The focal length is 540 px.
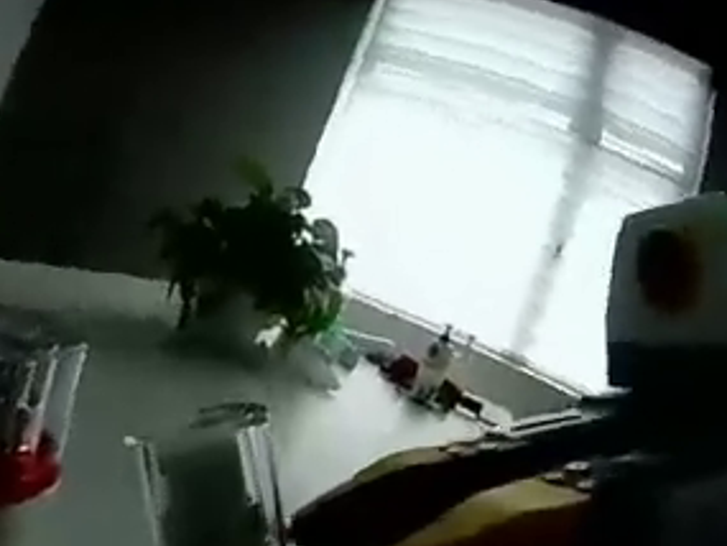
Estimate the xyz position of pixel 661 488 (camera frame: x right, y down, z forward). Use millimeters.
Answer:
(62, 37, 90)

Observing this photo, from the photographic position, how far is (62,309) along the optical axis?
0.81 meters

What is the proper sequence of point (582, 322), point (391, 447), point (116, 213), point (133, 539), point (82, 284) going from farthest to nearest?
point (116, 213) > point (582, 322) > point (82, 284) > point (391, 447) > point (133, 539)

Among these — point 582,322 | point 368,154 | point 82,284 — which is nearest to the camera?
point 82,284

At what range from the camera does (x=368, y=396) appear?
3.496 ft

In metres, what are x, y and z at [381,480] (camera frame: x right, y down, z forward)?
(0.005, 0.050, 0.125)

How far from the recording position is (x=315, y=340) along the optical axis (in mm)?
1101

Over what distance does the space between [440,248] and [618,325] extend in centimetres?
231.7

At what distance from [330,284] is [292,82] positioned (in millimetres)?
1933

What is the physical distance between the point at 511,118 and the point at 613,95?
21.74 inches

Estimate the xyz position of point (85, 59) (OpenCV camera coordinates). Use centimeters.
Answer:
(-169.4, -150.2, 302.6)

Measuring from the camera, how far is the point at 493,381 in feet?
7.49

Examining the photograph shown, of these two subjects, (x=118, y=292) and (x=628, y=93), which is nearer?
(x=118, y=292)

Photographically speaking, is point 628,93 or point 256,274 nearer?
point 256,274

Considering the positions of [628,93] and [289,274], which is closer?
[289,274]

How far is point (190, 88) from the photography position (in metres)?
2.80

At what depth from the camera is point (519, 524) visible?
0.09 m

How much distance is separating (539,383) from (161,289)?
160.8 cm

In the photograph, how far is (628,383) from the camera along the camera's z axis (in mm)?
174

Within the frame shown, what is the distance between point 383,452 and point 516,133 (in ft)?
6.81

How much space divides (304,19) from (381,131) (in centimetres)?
78.9

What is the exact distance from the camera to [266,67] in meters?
2.71

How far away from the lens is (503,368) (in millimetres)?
2282
